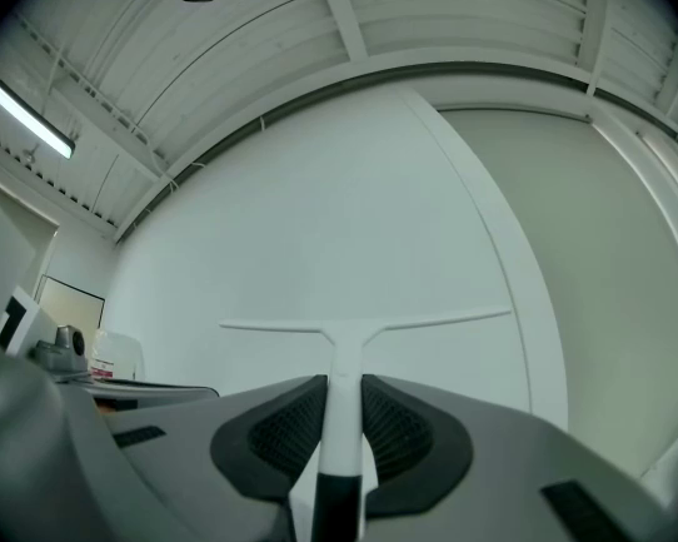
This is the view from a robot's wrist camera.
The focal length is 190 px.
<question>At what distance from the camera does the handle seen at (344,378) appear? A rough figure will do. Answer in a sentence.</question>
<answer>The camera is 0.10 meters from the handle seen at (344,378).</answer>
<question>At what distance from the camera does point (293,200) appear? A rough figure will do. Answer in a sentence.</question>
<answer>The camera is 0.62 meters from point (293,200).</answer>
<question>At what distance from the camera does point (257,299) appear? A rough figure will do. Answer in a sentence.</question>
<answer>The camera is 0.50 meters from point (257,299).</answer>
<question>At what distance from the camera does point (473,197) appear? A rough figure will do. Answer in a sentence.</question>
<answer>The camera is 0.40 meters from point (473,197).</answer>
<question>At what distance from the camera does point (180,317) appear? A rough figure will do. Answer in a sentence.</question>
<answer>The camera is 0.60 meters from point (180,317).</answer>
